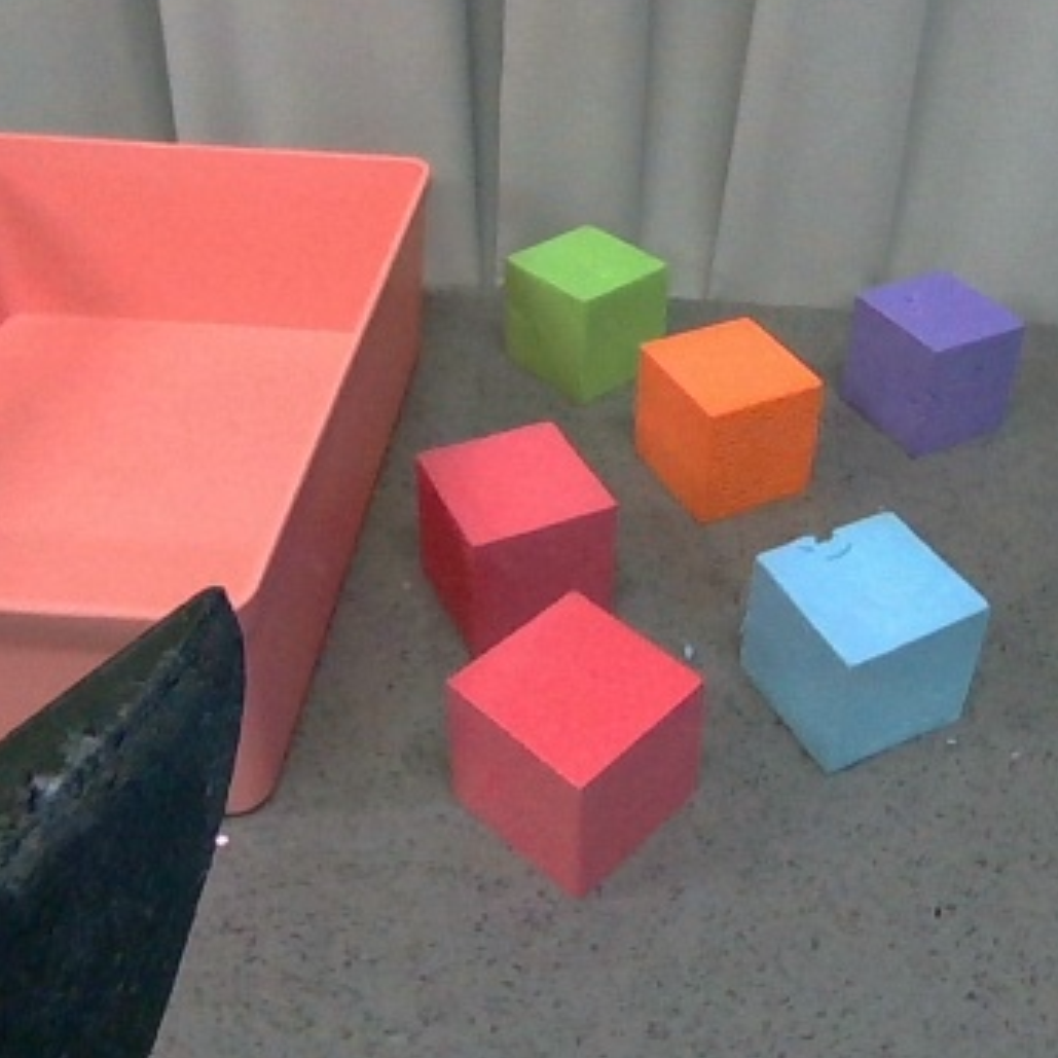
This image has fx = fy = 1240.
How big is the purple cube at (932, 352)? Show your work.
Actual size ~ 9.5 cm
Opposite edges: (918, 455), (944, 272)
Size in pixels = sqrt((944 - 918)**2 + (455 - 272)**2) = 185 px
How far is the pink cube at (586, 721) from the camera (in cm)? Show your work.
Actual size ~ 8.0 cm
Opposite edges: (487, 822), (659, 649)
Size in pixels = sqrt((659 - 487)**2 + (822 - 649)**2) = 244 px
Distance = focal length * actual size / size in pixels = 1240 * 8.0 / 244 = 40.7 cm
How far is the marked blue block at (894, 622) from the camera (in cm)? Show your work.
Actual size ~ 8.8 cm
Opposite edges: (755, 680), (975, 589)
Size in pixels = sqrt((975 - 755)**2 + (680 - 589)**2) = 238 px
Distance = focal length * actual size / size in pixels = 1240 * 8.8 / 238 = 45.8 cm
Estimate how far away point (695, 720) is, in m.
0.401
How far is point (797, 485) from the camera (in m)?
0.573
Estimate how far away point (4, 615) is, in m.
0.344
